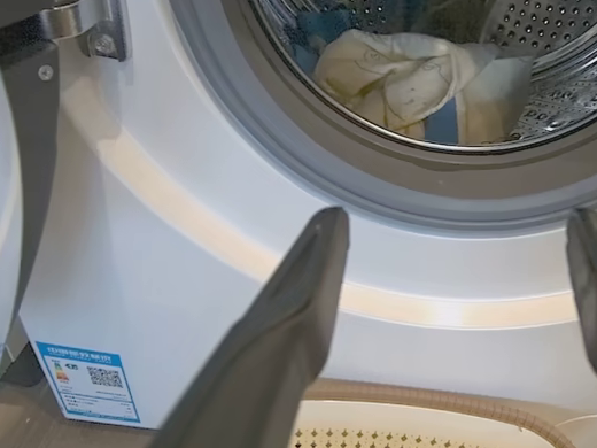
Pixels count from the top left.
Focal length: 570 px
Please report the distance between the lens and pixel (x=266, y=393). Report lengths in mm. Approximately 75 mm.
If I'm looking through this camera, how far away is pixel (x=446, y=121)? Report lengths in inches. Looks like 19.0 in.
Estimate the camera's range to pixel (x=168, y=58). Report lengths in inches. I'd estimate 12.8 in.
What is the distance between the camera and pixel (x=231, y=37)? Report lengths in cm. Maybe 30.8 cm.
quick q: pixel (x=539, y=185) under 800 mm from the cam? yep
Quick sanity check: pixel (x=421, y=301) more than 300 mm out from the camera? yep
